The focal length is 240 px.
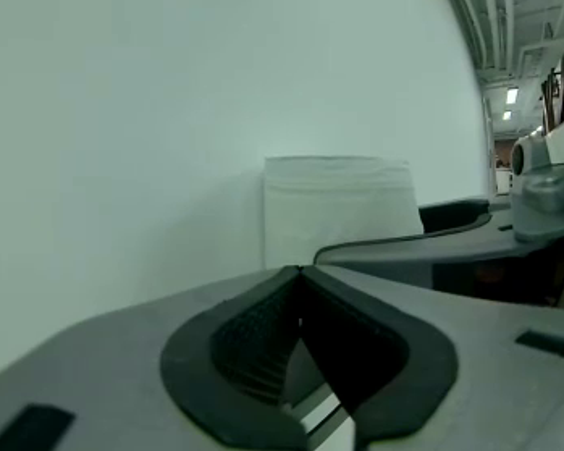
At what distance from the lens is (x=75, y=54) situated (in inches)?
3.48

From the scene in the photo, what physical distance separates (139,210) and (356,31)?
13.83 inches

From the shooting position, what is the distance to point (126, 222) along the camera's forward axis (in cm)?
13.1

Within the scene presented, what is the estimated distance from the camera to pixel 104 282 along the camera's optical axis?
5.04 inches

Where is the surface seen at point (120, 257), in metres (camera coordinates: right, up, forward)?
(-0.092, -0.023, 0.132)

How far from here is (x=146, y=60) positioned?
0.378ft

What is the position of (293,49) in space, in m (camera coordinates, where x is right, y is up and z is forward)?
(0.010, 0.166, 0.191)

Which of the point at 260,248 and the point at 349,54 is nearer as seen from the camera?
the point at 260,248

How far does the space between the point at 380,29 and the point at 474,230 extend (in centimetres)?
41.5

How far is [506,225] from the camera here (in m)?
0.094

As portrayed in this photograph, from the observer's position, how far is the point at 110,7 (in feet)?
0.295

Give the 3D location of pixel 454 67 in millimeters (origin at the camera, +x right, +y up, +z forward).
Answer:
(966, 806, 956)

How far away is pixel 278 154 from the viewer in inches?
7.84

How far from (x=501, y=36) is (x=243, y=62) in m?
3.413

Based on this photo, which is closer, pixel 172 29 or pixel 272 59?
pixel 172 29

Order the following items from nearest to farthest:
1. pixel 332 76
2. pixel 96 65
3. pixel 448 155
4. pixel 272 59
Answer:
pixel 96 65, pixel 272 59, pixel 332 76, pixel 448 155

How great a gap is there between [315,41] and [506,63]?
4235 mm

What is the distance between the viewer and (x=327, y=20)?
219 mm

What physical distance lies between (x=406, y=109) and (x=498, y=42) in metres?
3.164

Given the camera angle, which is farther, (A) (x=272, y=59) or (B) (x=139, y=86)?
(A) (x=272, y=59)

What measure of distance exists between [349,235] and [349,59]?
0.833 feet

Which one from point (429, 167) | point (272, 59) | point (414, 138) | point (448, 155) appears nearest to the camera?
point (272, 59)

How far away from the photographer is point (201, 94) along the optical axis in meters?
0.144
